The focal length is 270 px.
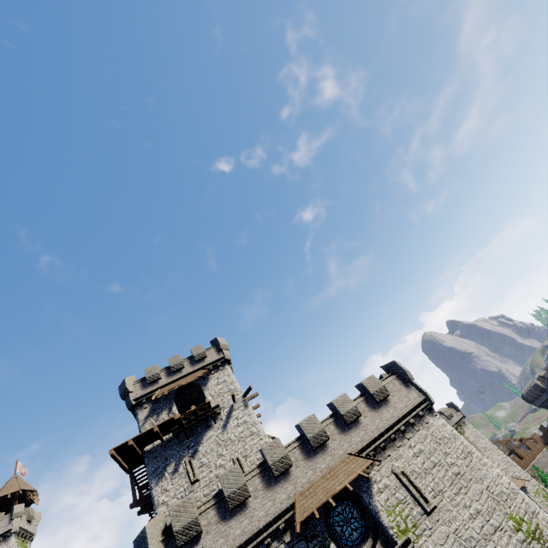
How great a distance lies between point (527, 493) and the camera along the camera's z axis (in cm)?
4175

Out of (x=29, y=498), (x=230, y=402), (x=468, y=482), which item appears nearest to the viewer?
(x=468, y=482)

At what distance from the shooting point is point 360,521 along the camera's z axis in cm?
1627

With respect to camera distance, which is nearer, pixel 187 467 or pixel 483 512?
pixel 483 512

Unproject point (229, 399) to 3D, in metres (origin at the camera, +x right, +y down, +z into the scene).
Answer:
(-4.50, 12.55, 27.41)

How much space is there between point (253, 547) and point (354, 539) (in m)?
5.79

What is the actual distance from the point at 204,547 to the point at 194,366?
659 inches

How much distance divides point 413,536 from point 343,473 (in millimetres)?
4392

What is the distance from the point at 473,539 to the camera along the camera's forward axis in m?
14.9

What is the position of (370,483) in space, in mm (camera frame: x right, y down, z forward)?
(5993, 13025, 17047)

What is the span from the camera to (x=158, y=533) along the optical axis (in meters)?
15.1

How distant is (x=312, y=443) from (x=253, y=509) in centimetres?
504

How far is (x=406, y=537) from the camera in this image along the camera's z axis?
1462 centimetres

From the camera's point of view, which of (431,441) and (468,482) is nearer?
(468,482)

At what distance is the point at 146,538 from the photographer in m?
14.7

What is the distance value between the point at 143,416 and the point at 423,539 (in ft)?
77.4

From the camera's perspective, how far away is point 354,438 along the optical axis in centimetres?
1877

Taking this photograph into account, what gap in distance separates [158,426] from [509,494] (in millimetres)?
25117

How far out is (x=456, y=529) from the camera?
50.0 ft

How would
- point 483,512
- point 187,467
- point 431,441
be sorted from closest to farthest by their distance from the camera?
point 483,512, point 431,441, point 187,467

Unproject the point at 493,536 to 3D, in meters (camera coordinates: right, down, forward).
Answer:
(11.99, 14.33, 14.96)

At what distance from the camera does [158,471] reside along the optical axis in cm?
2259

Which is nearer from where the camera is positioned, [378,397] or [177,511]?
[177,511]
